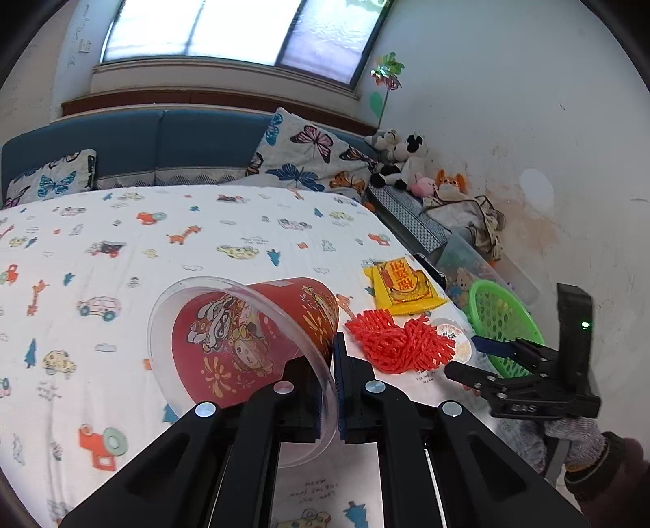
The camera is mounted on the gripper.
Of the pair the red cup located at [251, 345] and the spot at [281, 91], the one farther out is the spot at [281, 91].
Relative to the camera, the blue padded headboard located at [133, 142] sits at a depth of 28.2 inches.
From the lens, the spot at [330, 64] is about 56.4 inches away.
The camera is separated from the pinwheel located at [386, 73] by 41.1 inches.
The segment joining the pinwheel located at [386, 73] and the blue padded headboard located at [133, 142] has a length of 53.0 inches.
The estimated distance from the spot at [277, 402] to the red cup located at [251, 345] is 2.7 inches.
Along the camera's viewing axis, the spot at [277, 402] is 2.6 inches out.
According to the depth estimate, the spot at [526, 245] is 31.5 inches from the camera.
